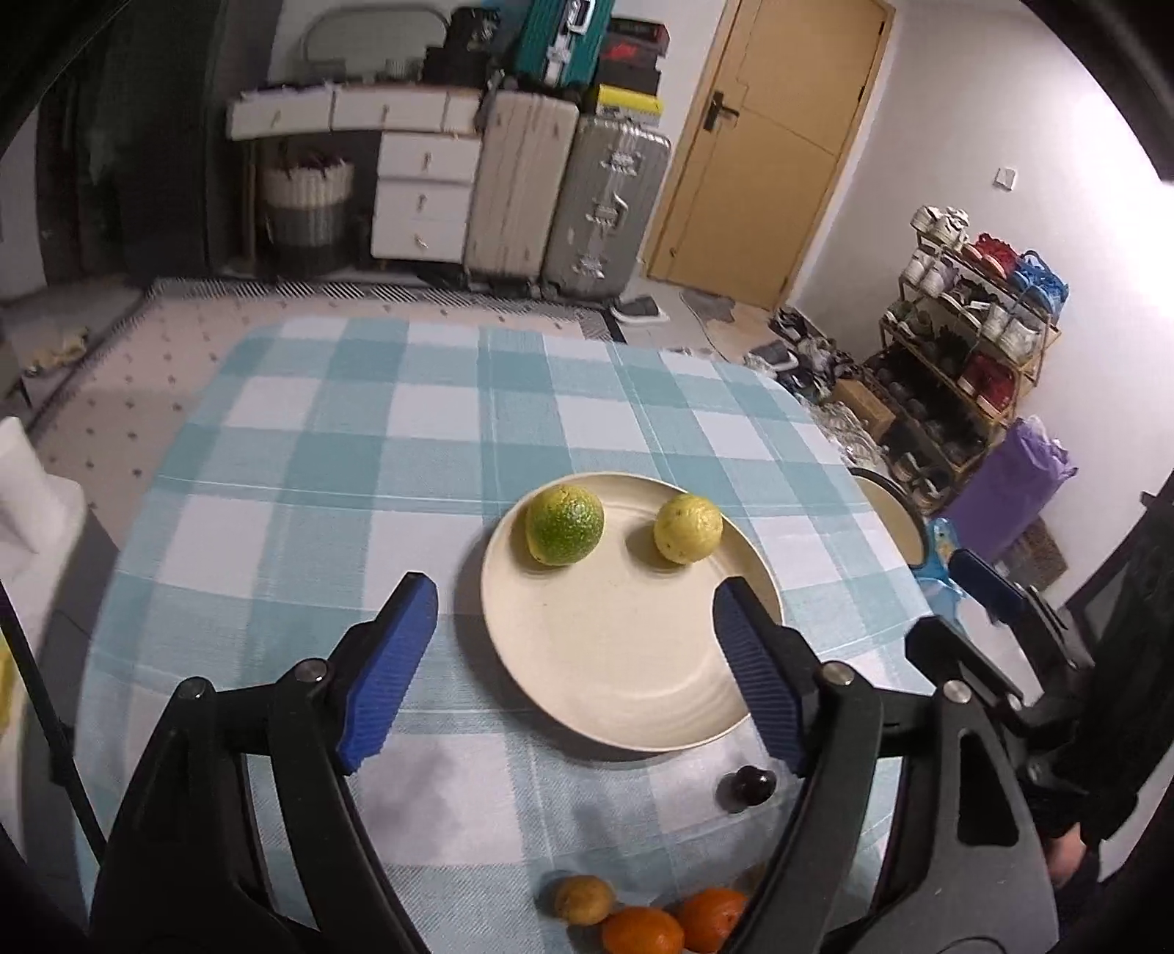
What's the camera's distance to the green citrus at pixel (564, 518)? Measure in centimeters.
29.0cm

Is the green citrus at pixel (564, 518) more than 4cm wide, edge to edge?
yes

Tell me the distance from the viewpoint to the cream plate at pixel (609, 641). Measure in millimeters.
283mm

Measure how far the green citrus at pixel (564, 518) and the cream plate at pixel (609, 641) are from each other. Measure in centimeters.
8.8cm

